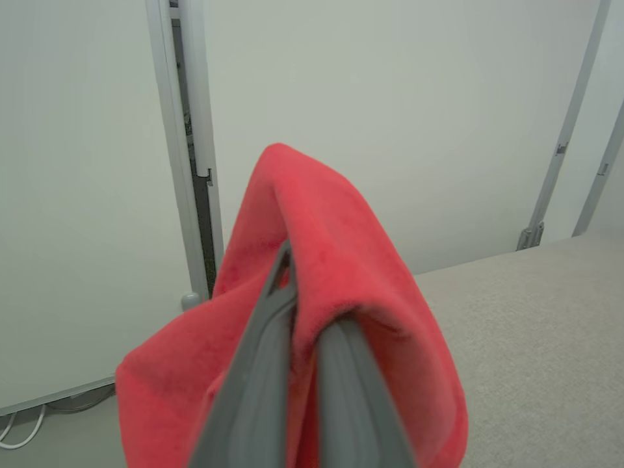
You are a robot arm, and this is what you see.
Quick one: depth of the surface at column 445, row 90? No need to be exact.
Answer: about 70cm
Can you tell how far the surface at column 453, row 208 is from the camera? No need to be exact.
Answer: about 89cm
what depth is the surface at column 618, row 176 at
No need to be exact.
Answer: about 88cm
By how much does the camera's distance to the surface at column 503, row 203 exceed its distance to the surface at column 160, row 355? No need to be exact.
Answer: about 84cm
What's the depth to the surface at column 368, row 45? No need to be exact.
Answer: about 59cm
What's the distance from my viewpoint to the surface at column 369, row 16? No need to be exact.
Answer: about 56cm
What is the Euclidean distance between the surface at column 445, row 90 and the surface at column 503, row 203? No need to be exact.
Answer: about 45cm
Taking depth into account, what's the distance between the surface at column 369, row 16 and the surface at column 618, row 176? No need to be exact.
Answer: about 87cm
